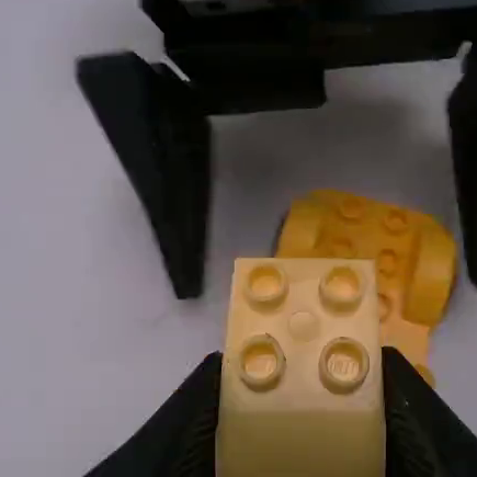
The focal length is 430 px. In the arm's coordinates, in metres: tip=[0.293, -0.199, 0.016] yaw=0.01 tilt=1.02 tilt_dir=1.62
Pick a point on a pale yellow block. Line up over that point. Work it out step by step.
Pale yellow block: at (302, 433)
Where the gripper would land: (303, 373)
Gap right in the image ≈ 0.001 m
Gap up in the image ≈ -0.014 m
Image right, in the arm's axes = (cos(yaw), sin(yaw)) = (cos(0.01), sin(0.01)) = (1.000, 0.010)
Image up, in the arm's axes = (-sin(yaw), cos(yaw)) = (-0.010, 1.000)
Move = gap right × image right + gap up × image up = 0.001 × (1.000, 0.010) + (-0.014) × (-0.010, 1.000) = (0.001, -0.014) m
New position = tip + move = (0.293, -0.199) + (0.001, -0.014) = (0.294, -0.213) m
Distance to move = √(0.001² + (-0.014)²) = 0.014 m
Lined up before moving (within 0.02 m)? 0.014 < 0.02, so yes
